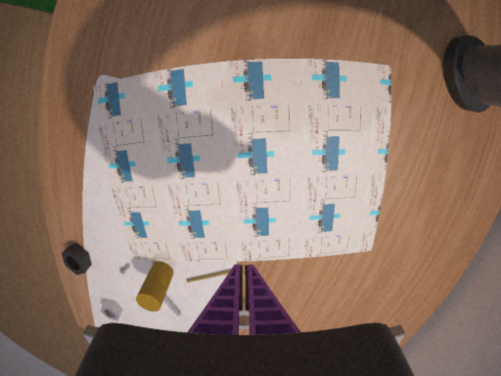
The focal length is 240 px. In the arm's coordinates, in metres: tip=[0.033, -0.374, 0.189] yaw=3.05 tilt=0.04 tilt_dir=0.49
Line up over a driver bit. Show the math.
Driver bit: at (207, 276)
Spot straight below the gripper: (248, 186)
Offset right in the image ≈ -0.048 m
Offset up in the image ≈ -0.116 m
Image right, in the arm's axes = (cos(yaw), sin(yaw)) = (cos(3.05), sin(3.05)) = (-0.996, 0.091)
Image up, in the arm's axes = (-sin(yaw), cos(yaw)) = (-0.091, -0.996)
Move = offset right × image right + offset up × image up = -0.048 × (-0.996, 0.091) + (-0.116) × (-0.091, -0.996) = (0.058, 0.111) m
Goal = tip + move = (0.033, -0.374) + (0.058, 0.111) = (0.091, -0.263) m
Distance to move = √(0.058² + 0.111²) = 0.125 m
Lined up to begin with (within 0.02 m)? 0.125 ≥ 0.02, so no
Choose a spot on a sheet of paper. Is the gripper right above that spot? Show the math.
Sheet of paper: at (248, 158)
Spot straight below the gripper: (248, 186)
Offset right in the image ≈ -0.001 m
Offset up in the image ≈ 0.028 m
Image right, in the arm's axes = (cos(yaw), sin(yaw)) = (cos(3.05), sin(3.05)) = (-0.996, 0.091)
Image up, in the arm's axes = (-sin(yaw), cos(yaw)) = (-0.091, -0.996)
Move = offset right × image right + offset up × image up = -0.001 × (-0.996, 0.091) + 0.028 × (-0.091, -0.996) = (-0.002, -0.028) m
Goal = tip + move = (0.033, -0.374) + (-0.002, -0.028) = (0.031, -0.402) m
Distance to move = √((-0.002)² + (-0.028)²) = 0.028 m
Lined up (within 0.02 m)? 0.028 ≥ 0.02, so no
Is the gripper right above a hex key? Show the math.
Hex key: at (172, 305)
Spot straight below the gripper: (248, 186)
Offset right in the image ≈ -0.103 m
Offset up in the image ≈ -0.177 m
Image right, in the arm's axes = (cos(yaw), sin(yaw)) = (cos(3.05), sin(3.05)) = (-0.996, 0.091)
Image up, in the arm's axes = (-sin(yaw), cos(yaw)) = (-0.091, -0.996)
Move = offset right × image right + offset up × image up = -0.103 × (-0.996, 0.091) + (-0.177) × (-0.091, -0.996) = (0.119, 0.167) m
Goal = tip + move = (0.033, -0.374) + (0.119, 0.167) = (0.152, -0.207) m
Distance to move = √(0.119² + 0.167²) = 0.205 m
Lined up (within 0.02 m)? 0.205 ≥ 0.02, so no
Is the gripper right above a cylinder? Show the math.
Cylinder: at (155, 287)
Spot straight below the gripper: (248, 186)
Offset right in the image ≈ -0.099 m
Offset up in the image ≈ -0.102 m
Image right, in the arm's axes = (cos(yaw), sin(yaw)) = (cos(3.05), sin(3.05)) = (-0.996, 0.091)
Image up, in the arm's axes = (-sin(yaw), cos(yaw)) = (-0.091, -0.996)
Move = offset right × image right + offset up × image up = -0.099 × (-0.996, 0.091) + (-0.102) × (-0.091, -0.996) = (0.108, 0.093) m
Goal = tip + move = (0.033, -0.374) + (0.108, 0.093) = (0.141, -0.281) m
Distance to move = √(0.108² + 0.093²) = 0.143 m
Lined up (within 0.02 m)? 0.143 ≥ 0.02, so no
